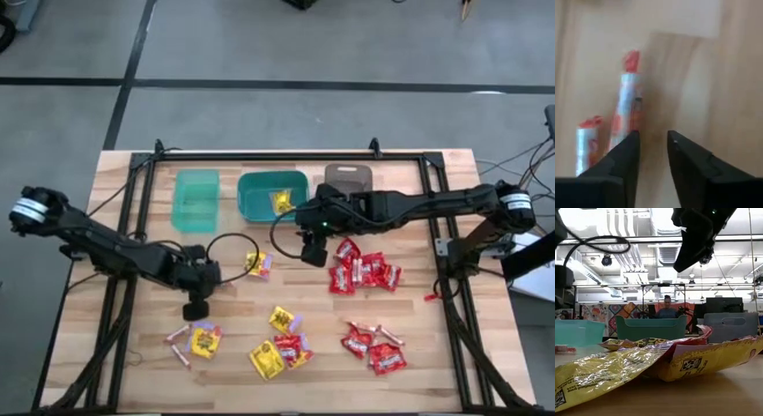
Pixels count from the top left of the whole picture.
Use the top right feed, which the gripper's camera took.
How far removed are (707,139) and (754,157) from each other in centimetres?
3.2

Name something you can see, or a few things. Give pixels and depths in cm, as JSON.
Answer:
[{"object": "shorter stick", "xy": [585, 144], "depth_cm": 10.9}, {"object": "thin sticks", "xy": [626, 109], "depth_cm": 11.5}]

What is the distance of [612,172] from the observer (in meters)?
0.059

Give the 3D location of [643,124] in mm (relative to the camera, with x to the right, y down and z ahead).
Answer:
(-10, 13, 119)

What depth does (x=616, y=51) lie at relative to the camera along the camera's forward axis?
0.385 ft

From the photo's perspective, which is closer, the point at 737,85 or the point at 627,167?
the point at 627,167

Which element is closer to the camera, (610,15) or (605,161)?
(605,161)

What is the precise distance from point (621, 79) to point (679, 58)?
0.040m

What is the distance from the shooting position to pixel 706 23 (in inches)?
4.88

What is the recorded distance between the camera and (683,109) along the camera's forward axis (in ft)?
0.399

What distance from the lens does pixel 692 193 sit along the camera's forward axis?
2.79 inches

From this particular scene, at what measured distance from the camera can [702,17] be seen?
0.124m

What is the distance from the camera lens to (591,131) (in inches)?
4.37

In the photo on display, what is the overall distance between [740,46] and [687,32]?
0.035 meters

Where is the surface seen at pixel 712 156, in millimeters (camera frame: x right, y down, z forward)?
(21, 20, 76)

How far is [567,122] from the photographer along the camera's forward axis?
113 millimetres

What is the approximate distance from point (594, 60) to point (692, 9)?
0.070 m
